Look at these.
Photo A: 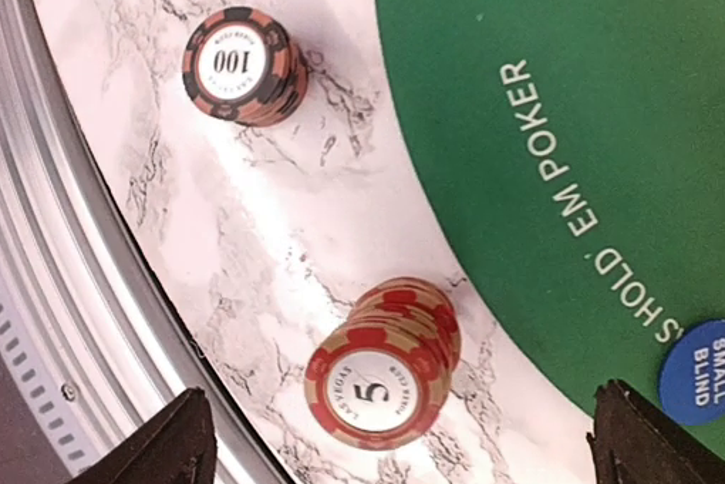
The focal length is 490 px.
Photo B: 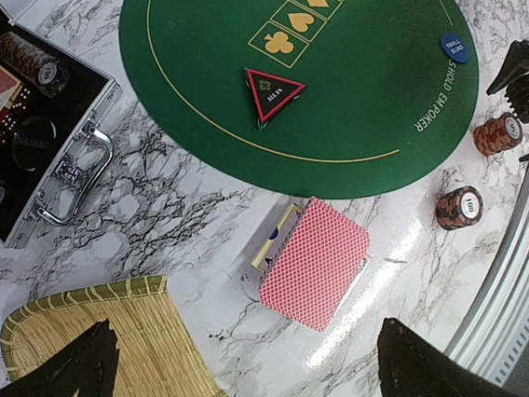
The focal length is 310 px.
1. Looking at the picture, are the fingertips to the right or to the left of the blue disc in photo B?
left
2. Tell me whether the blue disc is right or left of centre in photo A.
right
